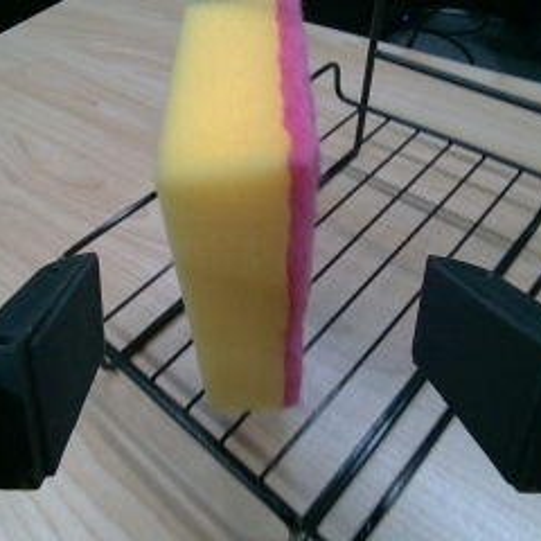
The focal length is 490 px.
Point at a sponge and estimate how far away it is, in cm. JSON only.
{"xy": [228, 204], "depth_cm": 8.9}
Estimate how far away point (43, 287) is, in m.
0.084
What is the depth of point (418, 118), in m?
0.315
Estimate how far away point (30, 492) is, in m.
0.195
